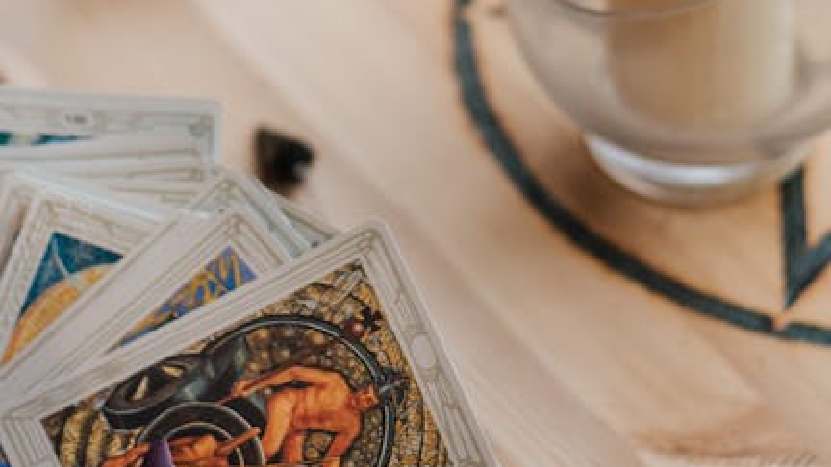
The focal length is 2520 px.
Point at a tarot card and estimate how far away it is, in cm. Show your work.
Location: (118, 191)
Edge pixels: (0, 195), (214, 177)
Span in pixels = √((214 - 0)² + (195 - 177)²) = 215 px
Actual span ≈ 7.0 cm
Distance from the camera = focal length × actual span / span in pixels = 2520 × 7.0 / 215 = 82.0 cm
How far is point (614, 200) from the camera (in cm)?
87.0
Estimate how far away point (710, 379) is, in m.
0.81
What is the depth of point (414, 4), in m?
0.94
